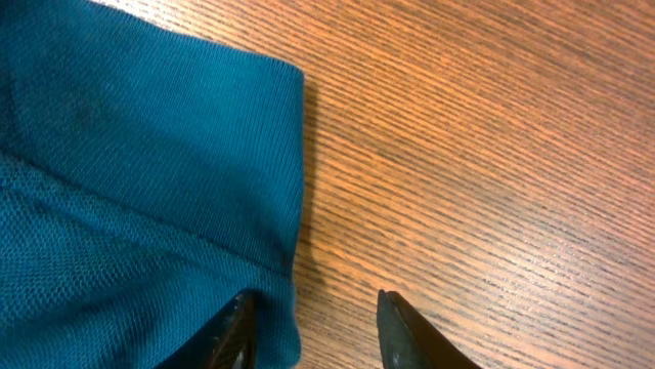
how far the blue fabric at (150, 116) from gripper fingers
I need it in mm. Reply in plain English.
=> The Euclidean distance from the gripper fingertips to the blue fabric at (150, 116) is 86 mm.
